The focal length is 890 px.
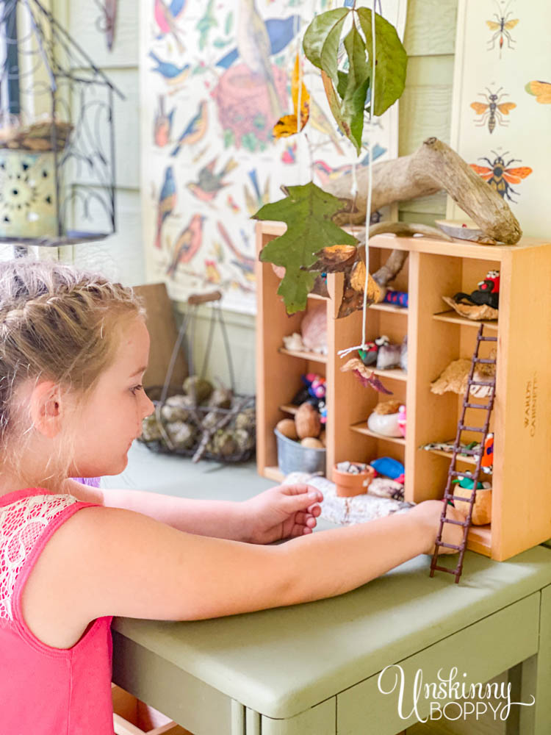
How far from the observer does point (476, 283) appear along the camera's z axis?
4.51ft

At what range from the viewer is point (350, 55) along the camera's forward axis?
1006mm

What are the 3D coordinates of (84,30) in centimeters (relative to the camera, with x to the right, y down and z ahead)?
(-46, -81, 213)

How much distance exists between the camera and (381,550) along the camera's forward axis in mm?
1149

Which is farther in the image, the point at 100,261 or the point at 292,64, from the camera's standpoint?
the point at 292,64

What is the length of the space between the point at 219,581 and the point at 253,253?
0.97 m

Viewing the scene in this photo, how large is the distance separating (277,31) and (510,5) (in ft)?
1.76

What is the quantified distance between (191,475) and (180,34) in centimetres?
94

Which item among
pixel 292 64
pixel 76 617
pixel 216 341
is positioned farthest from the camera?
pixel 216 341

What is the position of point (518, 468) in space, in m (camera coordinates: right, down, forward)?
(0.34, 0.14, 1.25)

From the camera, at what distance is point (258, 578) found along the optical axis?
1.03 m

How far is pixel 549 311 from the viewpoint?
4.08 feet

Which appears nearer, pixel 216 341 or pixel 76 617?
pixel 76 617

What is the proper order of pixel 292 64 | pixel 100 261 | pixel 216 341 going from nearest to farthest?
1. pixel 100 261
2. pixel 292 64
3. pixel 216 341

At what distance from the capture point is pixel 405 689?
103cm

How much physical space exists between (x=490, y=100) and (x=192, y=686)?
0.93 meters

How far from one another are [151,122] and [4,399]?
1205 mm

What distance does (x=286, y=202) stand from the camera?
3.45 ft

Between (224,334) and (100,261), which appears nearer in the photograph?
(100,261)

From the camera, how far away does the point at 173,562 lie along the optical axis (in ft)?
3.18

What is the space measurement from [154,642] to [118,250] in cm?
133

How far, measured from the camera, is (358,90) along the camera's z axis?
1.02m

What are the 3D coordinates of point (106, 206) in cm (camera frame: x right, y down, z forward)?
(-41, -39, 215)
